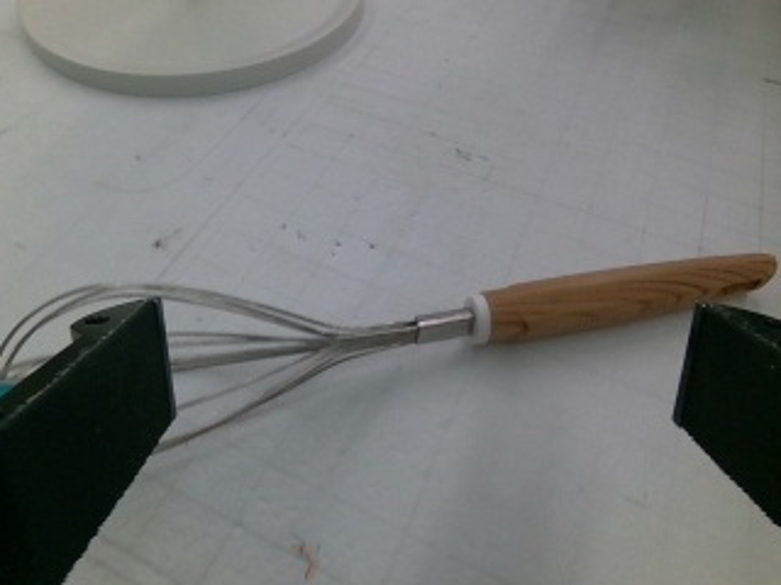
Query: Would the wooden handle be cut away before the middle if you cropped the photo bit by bit from its left side?
Result: No
Query: Suppose the arm on whichever side of the frame is closer handles the whisk. Is that the left-side arm?
Result: No
Query: Counting pixel columns from the left edge, does the whisk come after the middle column?
Result: Yes
